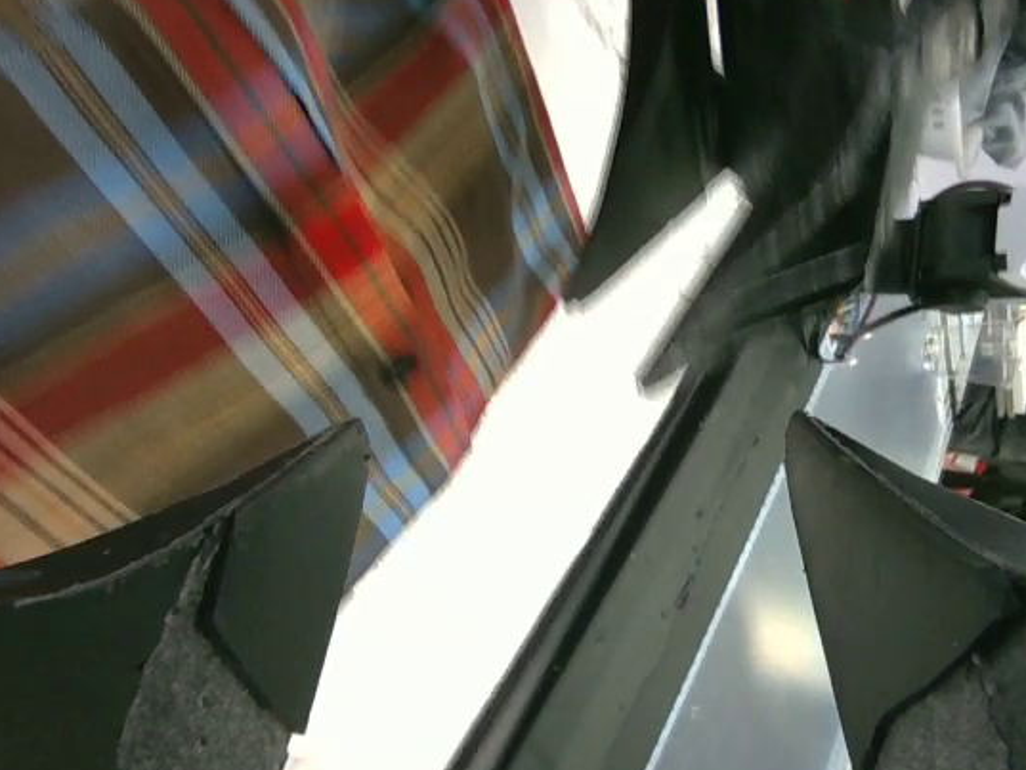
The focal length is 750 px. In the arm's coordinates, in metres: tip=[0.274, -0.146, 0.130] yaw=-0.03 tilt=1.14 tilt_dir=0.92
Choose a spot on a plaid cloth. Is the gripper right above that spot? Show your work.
Plaid cloth: at (266, 205)
Where the gripper would land: (295, 398)
Offset right in the picture: about -0.007 m
Offset up in the picture: about 0.055 m
Picture right, in the arm's axes = (cos(yaw), sin(yaw)) = (cos(-0.03), sin(-0.03)) = (1.000, -0.030)
Picture up, in the arm's axes = (-sin(yaw), cos(yaw)) = (0.030, 1.000)
Move = offset right * picture right + offset up * picture up = -0.007 * (1.000, -0.030) + 0.055 * (0.030, 1.000) = (-0.005, 0.055) m
Target = tip + move = (0.274, -0.146) + (-0.005, 0.055) = (0.269, -0.091) m
Length of the move = sqrt((-0.005)^2 + 0.055^2) = 0.055 m
Lined up (within 0.02 m)? 0.055 >= 0.02, so no
